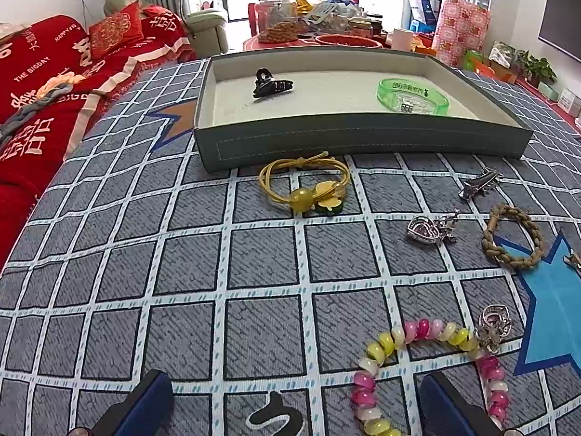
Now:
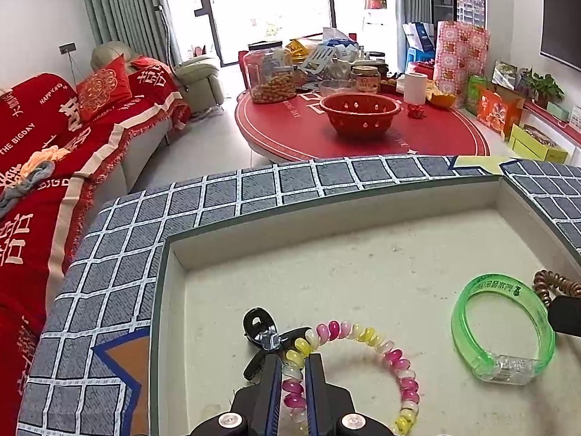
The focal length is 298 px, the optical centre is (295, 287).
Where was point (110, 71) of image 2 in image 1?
[124, 14]
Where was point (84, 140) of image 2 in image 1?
[99, 69]
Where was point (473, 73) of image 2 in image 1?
[471, 48]
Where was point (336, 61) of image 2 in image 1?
[336, 16]
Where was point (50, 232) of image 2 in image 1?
[68, 132]
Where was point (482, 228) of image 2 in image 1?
[411, 79]
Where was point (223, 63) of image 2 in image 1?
[229, 18]
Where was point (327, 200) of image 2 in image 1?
[308, 48]
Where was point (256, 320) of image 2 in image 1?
[262, 80]
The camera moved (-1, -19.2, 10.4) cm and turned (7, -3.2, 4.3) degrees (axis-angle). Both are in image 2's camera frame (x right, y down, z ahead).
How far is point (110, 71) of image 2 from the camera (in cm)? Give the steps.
Same point in image 1: (124, 14)
Lens distortion: too large to triangulate
Estimated depth ≈ 120.6 cm
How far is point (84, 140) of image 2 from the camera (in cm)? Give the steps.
Same point in image 1: (99, 69)
Lens distortion: too large to triangulate
Estimated depth ≈ 95.4 cm
